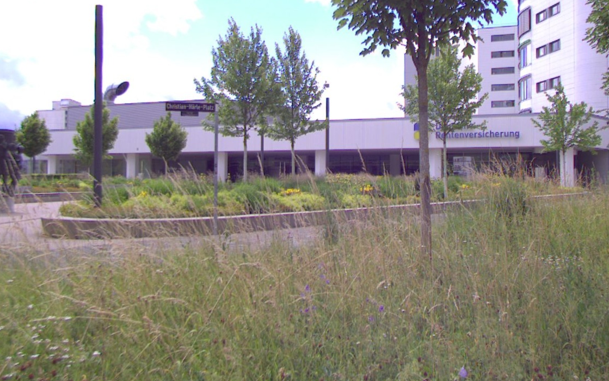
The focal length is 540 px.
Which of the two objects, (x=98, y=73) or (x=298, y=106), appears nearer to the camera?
(x=98, y=73)

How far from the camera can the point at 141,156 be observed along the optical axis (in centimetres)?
5700

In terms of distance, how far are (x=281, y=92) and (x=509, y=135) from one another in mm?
23350

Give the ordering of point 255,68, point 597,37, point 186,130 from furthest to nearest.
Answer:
point 186,130, point 255,68, point 597,37

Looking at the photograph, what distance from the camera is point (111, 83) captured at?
65.9 m

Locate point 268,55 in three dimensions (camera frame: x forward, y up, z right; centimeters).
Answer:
(2075, 502, -139)

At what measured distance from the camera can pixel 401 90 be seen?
21095mm

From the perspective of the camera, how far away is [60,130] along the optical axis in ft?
181

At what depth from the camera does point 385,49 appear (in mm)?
6269

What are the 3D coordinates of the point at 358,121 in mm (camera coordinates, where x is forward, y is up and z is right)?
(44503, 5510, 4509)

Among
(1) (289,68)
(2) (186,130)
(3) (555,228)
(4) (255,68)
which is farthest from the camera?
(2) (186,130)

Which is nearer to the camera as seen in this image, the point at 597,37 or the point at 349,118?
the point at 597,37

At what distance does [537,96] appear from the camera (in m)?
51.2

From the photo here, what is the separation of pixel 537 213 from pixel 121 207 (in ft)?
31.2

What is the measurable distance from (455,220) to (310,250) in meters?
2.58

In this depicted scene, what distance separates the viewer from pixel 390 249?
665cm

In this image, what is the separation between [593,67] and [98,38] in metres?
42.9

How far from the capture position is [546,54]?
4986 cm

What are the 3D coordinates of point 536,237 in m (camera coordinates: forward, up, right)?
(7.16, -0.60, 3.12)

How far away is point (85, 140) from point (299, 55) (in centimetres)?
1812

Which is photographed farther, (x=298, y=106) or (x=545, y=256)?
(x=298, y=106)

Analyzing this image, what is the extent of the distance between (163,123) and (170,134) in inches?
39.3

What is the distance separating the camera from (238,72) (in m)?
20.1
